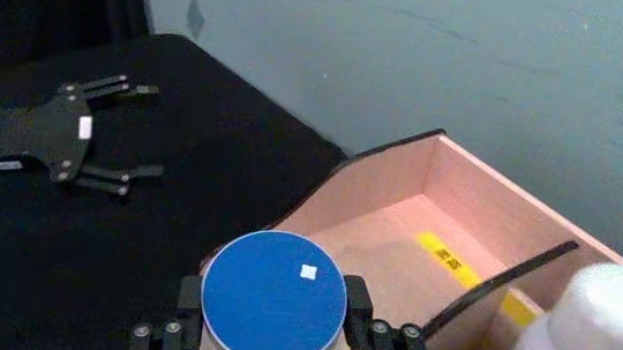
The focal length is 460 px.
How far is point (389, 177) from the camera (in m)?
0.321
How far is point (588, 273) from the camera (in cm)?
15.3
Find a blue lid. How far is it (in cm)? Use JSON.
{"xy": [274, 296], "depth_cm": 14.5}
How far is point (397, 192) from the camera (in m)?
0.334
